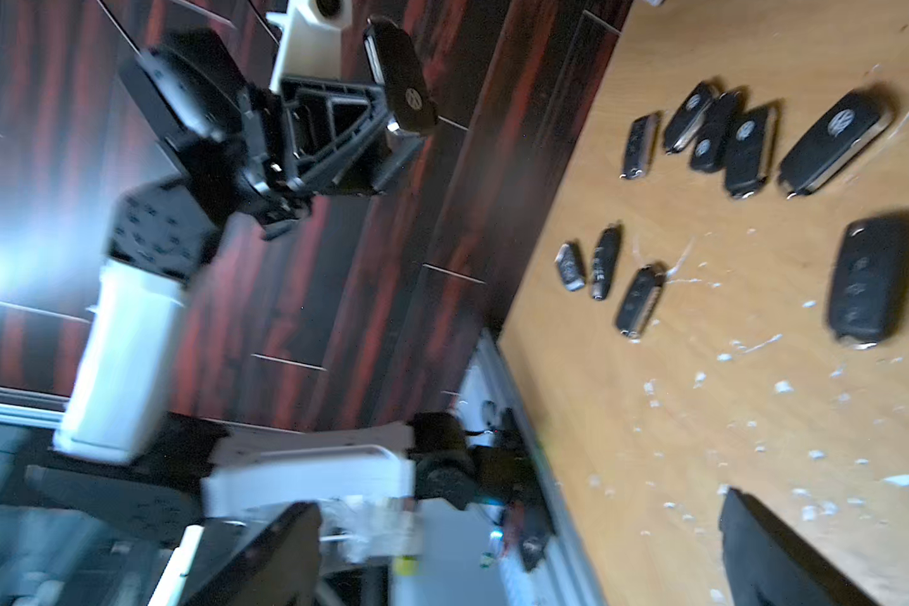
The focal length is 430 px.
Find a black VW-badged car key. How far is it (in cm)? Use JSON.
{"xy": [611, 239], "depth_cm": 48.0}
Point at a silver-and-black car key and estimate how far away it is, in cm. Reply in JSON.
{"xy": [683, 125], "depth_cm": 41.5}
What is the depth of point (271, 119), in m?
0.274
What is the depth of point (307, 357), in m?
0.745
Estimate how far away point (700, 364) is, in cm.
33.6
